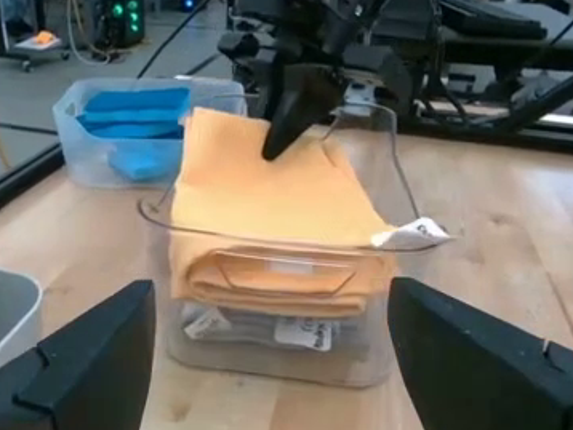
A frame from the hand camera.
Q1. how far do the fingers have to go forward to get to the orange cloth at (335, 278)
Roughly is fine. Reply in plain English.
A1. In the pointing direction, the distance still to close between the jaws and the orange cloth at (335, 278) is 15 centimetres.

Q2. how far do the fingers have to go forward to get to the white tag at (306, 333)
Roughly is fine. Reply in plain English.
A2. In the pointing direction, the distance still to close between the jaws and the white tag at (306, 333) is 16 centimetres.

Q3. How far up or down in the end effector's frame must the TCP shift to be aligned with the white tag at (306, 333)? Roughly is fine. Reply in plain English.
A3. In gripper coordinates, the vertical correction needed to align with the white tag at (306, 333) is 12 centimetres down.

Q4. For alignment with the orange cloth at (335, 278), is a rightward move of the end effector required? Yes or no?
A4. Yes

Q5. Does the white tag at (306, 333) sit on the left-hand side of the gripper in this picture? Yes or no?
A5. No

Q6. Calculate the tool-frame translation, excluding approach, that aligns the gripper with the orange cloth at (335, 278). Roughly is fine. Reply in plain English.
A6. Aligning the claw with the orange cloth at (335, 278) in the tool frame takes 5 centimetres to the right and 7 centimetres down.

